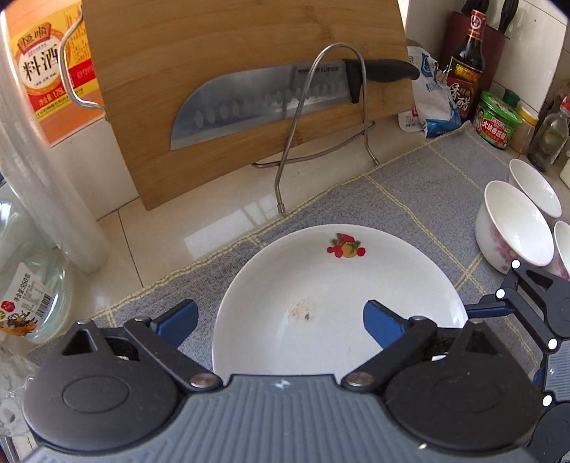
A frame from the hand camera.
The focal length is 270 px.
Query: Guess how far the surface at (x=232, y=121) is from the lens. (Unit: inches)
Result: around 7.3 in
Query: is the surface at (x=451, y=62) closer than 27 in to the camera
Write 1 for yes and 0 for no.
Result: 1
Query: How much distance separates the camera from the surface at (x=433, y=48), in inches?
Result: around 14.4 in
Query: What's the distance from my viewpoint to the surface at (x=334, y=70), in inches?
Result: around 8.0 in
